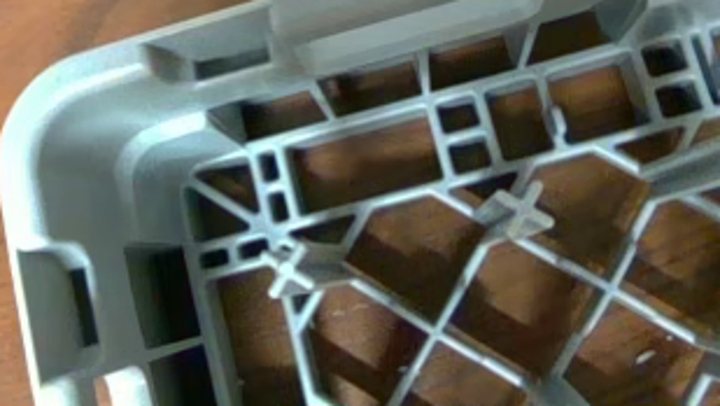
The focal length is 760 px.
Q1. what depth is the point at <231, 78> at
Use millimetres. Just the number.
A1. 187

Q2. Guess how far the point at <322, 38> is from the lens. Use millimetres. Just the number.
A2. 179

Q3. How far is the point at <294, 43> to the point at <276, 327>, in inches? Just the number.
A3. 4.3

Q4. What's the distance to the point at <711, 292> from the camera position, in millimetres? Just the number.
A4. 242

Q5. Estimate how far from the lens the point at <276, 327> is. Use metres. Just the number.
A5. 0.251

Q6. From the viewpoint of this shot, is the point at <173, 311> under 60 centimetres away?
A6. yep

